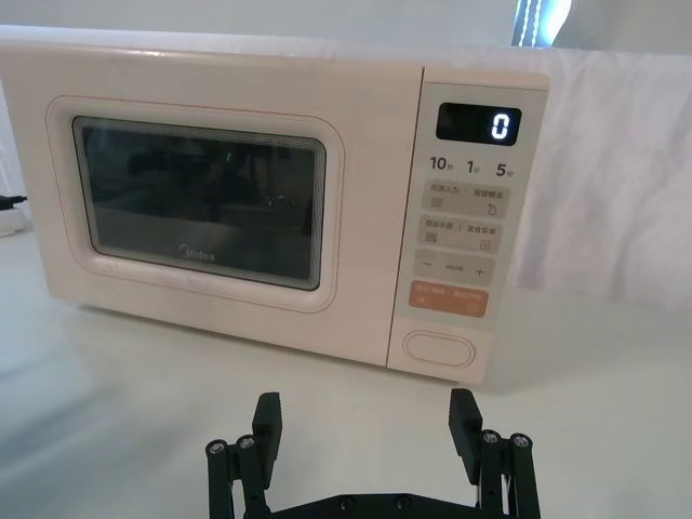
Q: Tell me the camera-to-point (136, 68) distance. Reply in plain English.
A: Estimated at 31.7 centimeters.
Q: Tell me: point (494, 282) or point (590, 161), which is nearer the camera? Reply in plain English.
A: Point (494, 282) is closer.
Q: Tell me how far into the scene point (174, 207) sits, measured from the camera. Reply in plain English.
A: 36.3 centimeters from the camera.
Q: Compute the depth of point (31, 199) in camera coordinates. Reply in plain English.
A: Maybe 38.6 centimeters.
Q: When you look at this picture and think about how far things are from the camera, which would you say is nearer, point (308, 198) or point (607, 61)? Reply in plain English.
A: The closer one is point (308, 198).
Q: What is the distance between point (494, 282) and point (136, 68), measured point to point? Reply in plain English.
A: 31.1 centimeters
